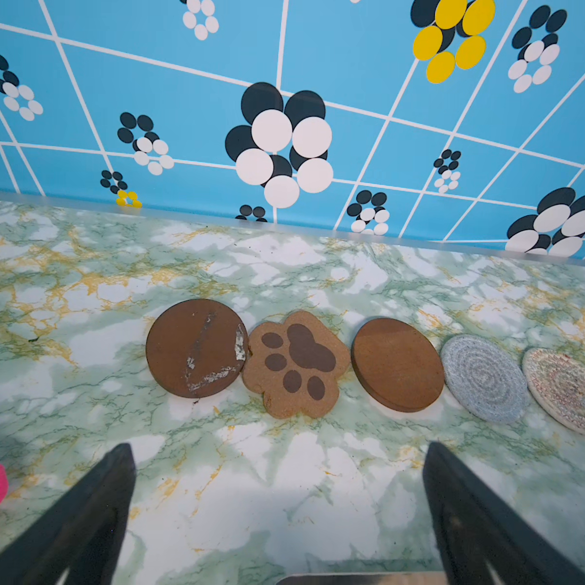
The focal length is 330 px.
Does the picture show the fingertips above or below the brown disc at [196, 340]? below
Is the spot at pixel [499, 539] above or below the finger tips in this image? below
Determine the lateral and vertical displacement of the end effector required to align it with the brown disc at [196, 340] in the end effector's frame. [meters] 0.086 m to the left / 0.142 m down
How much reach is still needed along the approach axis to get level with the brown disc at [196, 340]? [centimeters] 23.9 cm
